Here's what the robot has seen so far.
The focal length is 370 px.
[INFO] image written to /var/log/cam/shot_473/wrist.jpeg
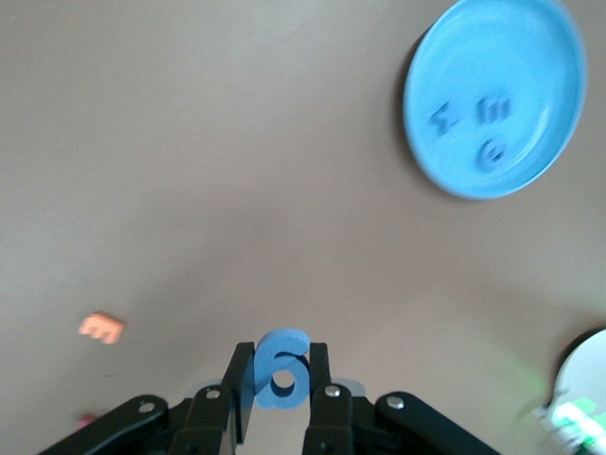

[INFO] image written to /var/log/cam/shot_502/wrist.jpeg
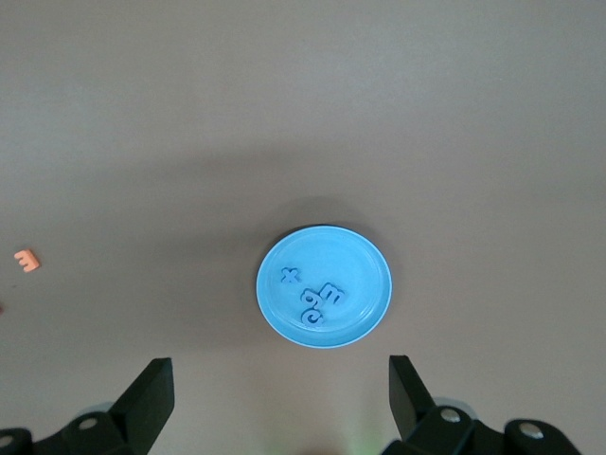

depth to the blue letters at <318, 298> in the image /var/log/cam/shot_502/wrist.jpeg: 560 mm.
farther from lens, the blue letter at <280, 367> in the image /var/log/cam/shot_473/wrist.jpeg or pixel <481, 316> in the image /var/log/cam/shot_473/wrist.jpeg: Pixel <481, 316> in the image /var/log/cam/shot_473/wrist.jpeg.
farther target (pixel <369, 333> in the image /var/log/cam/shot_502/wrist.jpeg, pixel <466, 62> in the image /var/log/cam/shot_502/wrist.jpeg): Pixel <369, 333> in the image /var/log/cam/shot_502/wrist.jpeg.
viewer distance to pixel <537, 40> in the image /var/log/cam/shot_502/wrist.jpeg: 451 mm.
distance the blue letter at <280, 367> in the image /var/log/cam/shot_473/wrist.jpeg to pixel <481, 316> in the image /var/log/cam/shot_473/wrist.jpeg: 387 mm.
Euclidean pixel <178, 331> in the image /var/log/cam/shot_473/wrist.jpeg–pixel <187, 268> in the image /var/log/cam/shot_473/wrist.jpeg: 69 mm.
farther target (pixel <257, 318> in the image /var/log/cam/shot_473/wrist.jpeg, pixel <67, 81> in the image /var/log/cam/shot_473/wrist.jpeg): Pixel <257, 318> in the image /var/log/cam/shot_473/wrist.jpeg.
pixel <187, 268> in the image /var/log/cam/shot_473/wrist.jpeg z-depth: 363 mm.
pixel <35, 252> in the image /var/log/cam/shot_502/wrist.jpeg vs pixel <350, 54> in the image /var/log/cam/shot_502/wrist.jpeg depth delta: 89 mm.
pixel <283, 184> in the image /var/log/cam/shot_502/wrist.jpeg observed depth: 513 mm.
